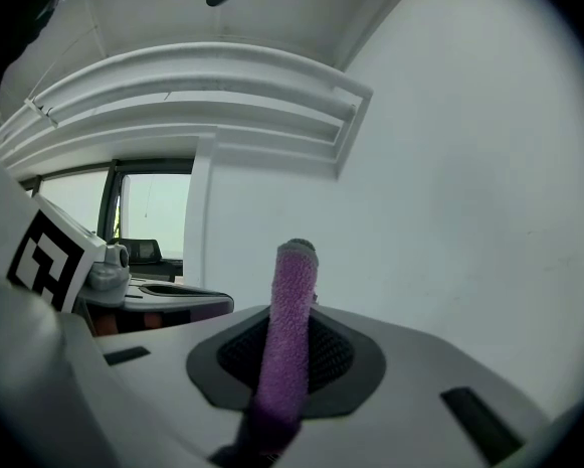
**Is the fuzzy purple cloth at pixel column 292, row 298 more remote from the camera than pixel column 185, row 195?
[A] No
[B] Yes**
A

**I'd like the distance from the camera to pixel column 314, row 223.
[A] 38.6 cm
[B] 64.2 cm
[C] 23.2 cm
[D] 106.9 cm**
D

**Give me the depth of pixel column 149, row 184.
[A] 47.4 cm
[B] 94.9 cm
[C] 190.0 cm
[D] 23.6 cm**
B

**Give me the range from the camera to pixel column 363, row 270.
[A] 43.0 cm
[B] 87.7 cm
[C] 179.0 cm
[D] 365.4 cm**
B

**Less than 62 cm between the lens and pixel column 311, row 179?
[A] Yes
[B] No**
B

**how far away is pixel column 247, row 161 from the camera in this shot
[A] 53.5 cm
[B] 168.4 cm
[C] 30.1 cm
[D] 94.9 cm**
D

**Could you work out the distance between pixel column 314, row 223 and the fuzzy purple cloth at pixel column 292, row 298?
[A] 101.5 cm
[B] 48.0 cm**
A

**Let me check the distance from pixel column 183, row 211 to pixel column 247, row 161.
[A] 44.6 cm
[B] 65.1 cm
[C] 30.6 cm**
B

